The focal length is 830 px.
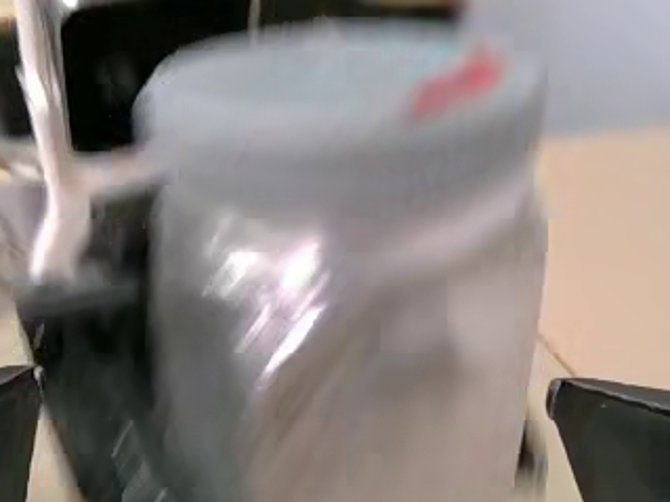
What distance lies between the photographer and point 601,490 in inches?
3.71

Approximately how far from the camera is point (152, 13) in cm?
15.6

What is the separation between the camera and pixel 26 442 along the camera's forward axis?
0.090 meters

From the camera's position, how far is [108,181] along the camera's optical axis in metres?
0.161

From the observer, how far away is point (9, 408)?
84mm

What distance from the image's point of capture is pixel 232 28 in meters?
0.164

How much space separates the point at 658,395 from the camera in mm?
90

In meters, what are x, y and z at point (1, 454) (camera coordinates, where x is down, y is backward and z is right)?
(0.021, -0.080, -0.034)

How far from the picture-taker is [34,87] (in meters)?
0.159

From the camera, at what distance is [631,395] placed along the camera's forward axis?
0.300 ft
